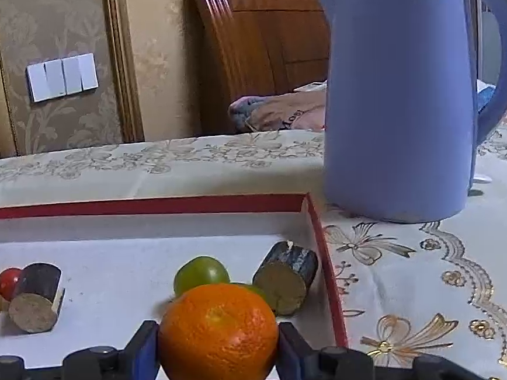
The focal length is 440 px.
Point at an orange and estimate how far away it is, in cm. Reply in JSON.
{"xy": [217, 338], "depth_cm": 12.4}
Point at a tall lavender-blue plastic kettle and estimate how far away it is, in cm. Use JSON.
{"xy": [405, 124], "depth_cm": 33.3}
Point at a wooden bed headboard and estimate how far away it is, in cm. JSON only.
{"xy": [266, 32], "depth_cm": 127.5}
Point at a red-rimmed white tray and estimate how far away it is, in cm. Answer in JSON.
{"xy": [120, 253], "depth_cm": 34.4}
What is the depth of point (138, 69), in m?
1.15
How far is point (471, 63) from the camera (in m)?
0.32
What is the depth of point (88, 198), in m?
0.47
